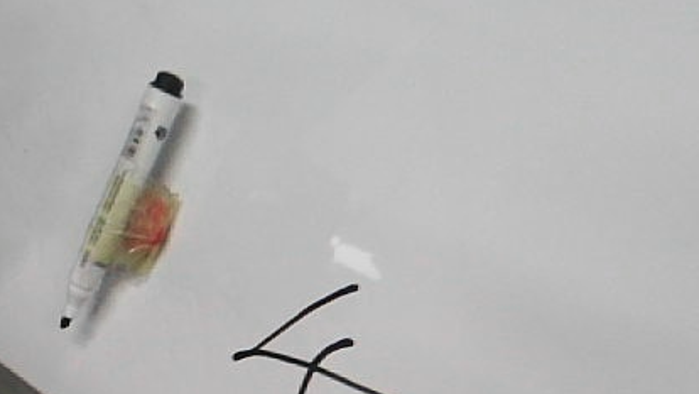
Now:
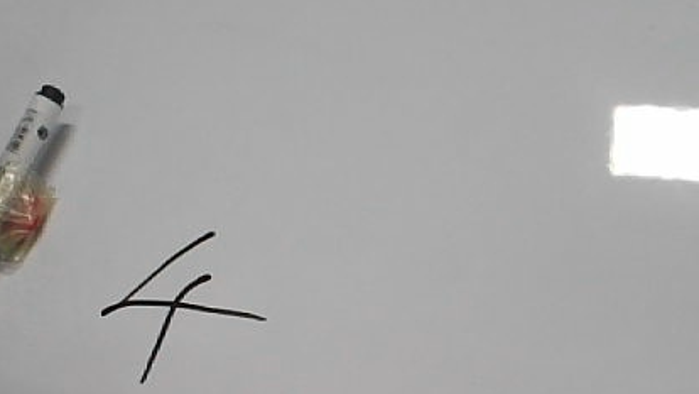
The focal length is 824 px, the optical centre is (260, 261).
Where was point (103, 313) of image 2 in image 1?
[236, 358]
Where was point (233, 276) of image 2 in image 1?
[383, 347]
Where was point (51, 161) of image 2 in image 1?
[173, 156]
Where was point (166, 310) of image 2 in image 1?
[303, 371]
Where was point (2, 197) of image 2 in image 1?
[121, 212]
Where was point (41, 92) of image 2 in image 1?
[156, 82]
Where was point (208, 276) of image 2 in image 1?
[350, 341]
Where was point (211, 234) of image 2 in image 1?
[354, 287]
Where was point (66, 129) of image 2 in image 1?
[188, 112]
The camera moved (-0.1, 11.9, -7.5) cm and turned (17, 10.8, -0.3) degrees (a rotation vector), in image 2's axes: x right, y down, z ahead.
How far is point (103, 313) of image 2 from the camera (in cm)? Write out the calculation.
Same point in image 1: (236, 358)
Lens distortion: small
Corrected for the turn = (236, 358) rotated by (-17, -10.8, 0.3) degrees = (66, 629)
Parallax in y = 629 - 313 = 316 px
Pixels from centre = 629 - 261 = 368 px
Depth = (focal length · move down - pixels from centre · move ahead) / parallax = (824 · 11.9 - 368 · (-7.5)) / 316 = (9805.6 - (-2760)) / 316 = 12565.6 / 316 = 39.8 cm
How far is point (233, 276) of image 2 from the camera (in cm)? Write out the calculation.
Same point in image 1: (383, 347)
Lens distortion: small
Corrected for the turn = (383, 347) rotated by (-17, -10.8, 0.3) degrees = (228, 609)
Parallax in y = 609 - 276 = 333 px
Pixels from centre = 609 - 261 = 348 px
Depth = (focal length · move down - pixels from centre · move ahead) / parallax = (824 · 11.9 - 348 · (-7.5)) / 333 = (9805.6 - (-2610)) / 333 = 12415.6 / 333 = 37.3 cm
